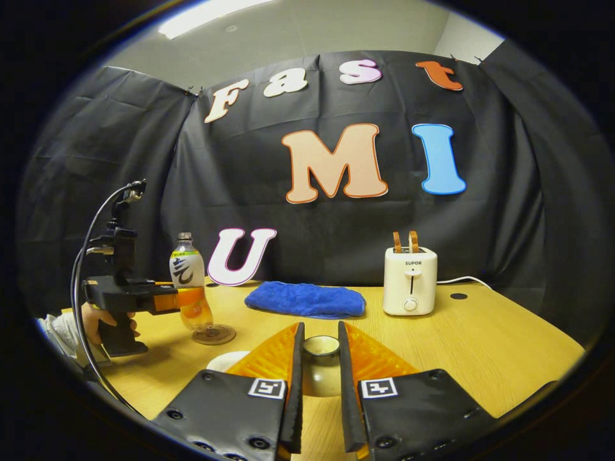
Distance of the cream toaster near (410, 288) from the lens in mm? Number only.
399
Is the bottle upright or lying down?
Upright
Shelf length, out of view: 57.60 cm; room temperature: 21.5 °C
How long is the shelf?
The shelf is 57.60 cm long.
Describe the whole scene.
A wooden table holds a white toaster, a folded blue cloth and a clear bottle, with a black curtain decorated with large letters behind it. A hand on the left holds a second gripper at the bottle. In the foreground, the near gripper's orange fingers are around a clear, round-rimmed object.
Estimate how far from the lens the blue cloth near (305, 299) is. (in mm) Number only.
530
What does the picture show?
A gripper with orange fingers works over a wooden table holding a toaster, a bottle and a blue cloth, in front of a black curtain with colourful letters.
